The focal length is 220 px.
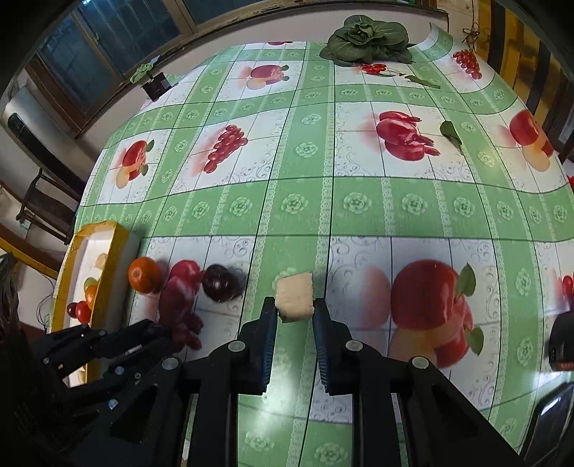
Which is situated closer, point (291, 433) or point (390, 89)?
point (291, 433)

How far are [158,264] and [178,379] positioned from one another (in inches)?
7.12

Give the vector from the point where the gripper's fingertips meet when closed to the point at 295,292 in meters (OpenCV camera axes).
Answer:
(0.000, -0.013, -0.015)

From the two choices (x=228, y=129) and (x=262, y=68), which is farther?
(x=262, y=68)

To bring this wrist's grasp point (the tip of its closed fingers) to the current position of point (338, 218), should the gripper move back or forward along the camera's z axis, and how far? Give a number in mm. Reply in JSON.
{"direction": "forward", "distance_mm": 42}

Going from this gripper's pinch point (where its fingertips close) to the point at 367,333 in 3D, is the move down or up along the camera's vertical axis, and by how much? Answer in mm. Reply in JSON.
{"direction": "down", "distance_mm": 21}

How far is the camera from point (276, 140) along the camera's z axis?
22.9 cm

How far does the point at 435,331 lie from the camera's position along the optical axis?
0.120 m

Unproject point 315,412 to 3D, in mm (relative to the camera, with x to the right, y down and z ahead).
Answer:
(15, 111, 118)

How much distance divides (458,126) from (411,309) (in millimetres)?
228

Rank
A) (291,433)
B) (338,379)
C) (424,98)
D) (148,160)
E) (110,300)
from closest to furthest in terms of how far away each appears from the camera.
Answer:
(338,379) < (291,433) < (110,300) < (424,98) < (148,160)

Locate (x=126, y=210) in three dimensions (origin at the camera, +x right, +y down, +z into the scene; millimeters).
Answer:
(-257, -57, 266)

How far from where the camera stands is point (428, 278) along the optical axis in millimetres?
135

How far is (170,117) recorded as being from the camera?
0.964 feet

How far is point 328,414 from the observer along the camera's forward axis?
0.115 metres

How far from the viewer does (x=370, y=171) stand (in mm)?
182

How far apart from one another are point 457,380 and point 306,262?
0.147 m

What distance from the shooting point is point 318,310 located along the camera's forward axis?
0.108m

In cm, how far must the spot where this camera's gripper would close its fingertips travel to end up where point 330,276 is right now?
4.0

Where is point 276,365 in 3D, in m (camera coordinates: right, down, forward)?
(-0.012, 0.083, 0.138)

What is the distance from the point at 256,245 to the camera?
7.08 inches

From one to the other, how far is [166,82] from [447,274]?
0.608 m

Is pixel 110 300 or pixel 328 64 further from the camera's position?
pixel 328 64

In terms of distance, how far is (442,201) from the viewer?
6.05 inches

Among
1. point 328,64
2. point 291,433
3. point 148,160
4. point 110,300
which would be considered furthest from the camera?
point 328,64

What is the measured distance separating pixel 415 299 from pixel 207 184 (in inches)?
9.03

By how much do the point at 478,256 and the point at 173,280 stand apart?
0.882ft
